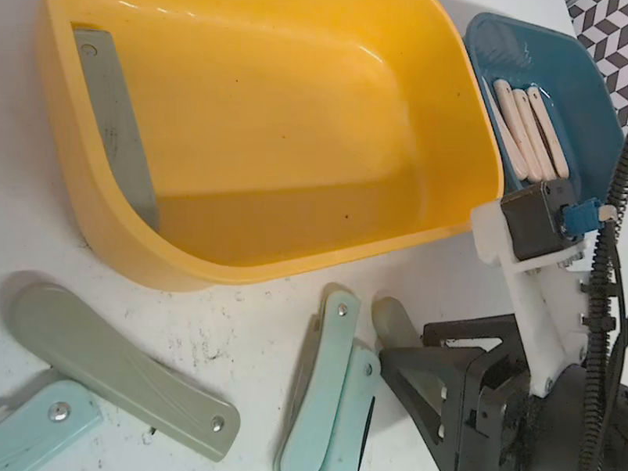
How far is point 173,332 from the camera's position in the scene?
0.878 ft

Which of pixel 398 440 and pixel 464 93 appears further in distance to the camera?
pixel 464 93

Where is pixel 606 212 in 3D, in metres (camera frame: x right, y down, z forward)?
(0.094, -0.007, 0.154)

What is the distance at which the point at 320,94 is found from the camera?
35.6 cm

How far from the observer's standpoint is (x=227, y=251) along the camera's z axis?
290mm

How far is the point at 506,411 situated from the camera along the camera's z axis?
0.229 m

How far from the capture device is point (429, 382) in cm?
28.6

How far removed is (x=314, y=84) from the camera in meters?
0.354

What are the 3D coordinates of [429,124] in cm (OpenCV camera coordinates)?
(8.8, -7.7, 37.8)

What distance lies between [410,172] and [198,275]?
0.706 feet

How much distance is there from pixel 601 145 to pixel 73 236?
1.614 feet

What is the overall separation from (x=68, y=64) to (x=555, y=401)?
23.6cm

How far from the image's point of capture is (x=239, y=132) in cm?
31.2

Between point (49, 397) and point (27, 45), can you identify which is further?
point (27, 45)

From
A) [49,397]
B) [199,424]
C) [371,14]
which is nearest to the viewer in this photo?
[49,397]

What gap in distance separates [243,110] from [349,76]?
3.83 inches

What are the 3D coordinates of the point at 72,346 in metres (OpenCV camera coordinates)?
(-0.092, 0.040, 0.238)

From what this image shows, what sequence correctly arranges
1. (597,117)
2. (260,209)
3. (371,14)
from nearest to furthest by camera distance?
(260,209)
(371,14)
(597,117)

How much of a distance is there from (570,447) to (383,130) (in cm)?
23.2

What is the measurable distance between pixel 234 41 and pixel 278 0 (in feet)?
0.119

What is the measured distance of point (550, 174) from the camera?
0.498 m

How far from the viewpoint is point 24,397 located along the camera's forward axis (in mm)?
231
